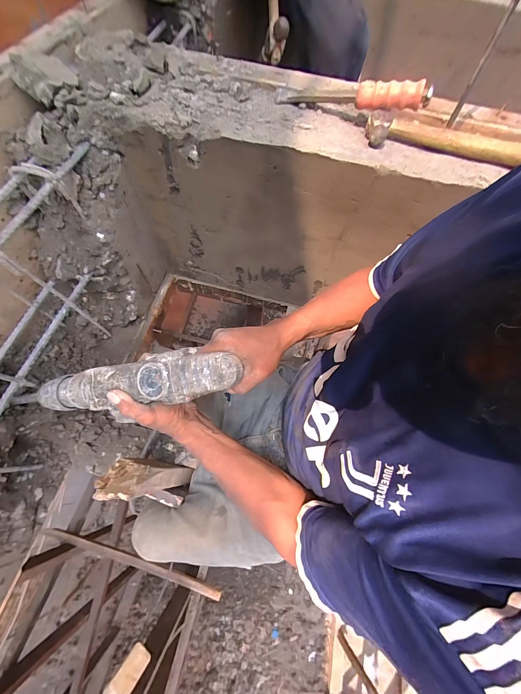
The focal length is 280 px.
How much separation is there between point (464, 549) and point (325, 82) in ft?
2.093

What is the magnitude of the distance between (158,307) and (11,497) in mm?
482

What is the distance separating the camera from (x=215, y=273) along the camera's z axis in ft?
2.389

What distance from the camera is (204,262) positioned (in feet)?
2.300

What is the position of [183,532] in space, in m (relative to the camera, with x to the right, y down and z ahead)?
(-0.142, 0.340, 0.514)

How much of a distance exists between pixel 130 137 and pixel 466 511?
2.050 feet

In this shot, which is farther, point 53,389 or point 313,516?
point 53,389

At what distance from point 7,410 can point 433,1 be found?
1.343m

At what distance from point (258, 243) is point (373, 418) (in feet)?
1.502

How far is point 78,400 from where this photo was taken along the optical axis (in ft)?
1.345

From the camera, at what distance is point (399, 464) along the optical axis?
0.212 metres

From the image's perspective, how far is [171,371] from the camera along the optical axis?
0.349 meters

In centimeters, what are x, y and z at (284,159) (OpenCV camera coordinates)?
(3.6, -28.9, 42.6)

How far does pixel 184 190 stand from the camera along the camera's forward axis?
0.521m

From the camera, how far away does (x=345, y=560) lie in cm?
25.5

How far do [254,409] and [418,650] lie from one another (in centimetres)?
38.7

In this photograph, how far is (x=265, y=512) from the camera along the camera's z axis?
0.366 meters

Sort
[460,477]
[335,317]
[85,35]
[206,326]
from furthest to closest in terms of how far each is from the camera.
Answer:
1. [206,326]
2. [85,35]
3. [335,317]
4. [460,477]

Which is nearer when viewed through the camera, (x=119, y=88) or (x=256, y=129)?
(x=256, y=129)

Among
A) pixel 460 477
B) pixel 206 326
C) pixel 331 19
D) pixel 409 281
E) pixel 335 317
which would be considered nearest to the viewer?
pixel 460 477

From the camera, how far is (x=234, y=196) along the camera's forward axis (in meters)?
0.505

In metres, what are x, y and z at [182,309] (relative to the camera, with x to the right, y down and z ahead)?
(-0.572, -0.274, 2.023)
